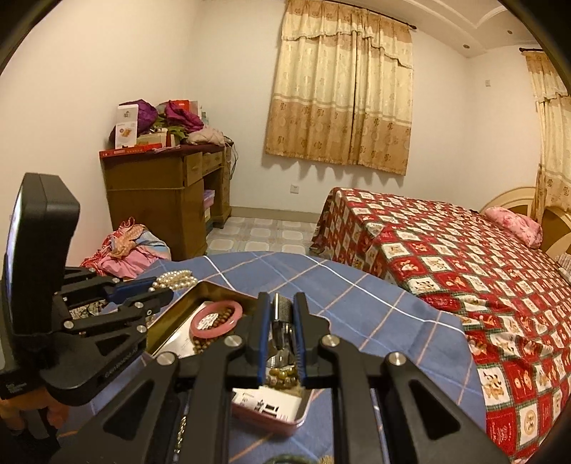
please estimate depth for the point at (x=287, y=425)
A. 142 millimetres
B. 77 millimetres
A
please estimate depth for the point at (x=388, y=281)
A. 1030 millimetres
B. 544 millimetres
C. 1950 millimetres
B
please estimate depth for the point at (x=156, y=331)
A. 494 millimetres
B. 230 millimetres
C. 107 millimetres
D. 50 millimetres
B
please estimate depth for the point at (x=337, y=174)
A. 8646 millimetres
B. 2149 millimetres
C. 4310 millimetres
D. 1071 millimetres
B
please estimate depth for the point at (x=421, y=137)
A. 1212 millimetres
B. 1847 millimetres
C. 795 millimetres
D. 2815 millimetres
B
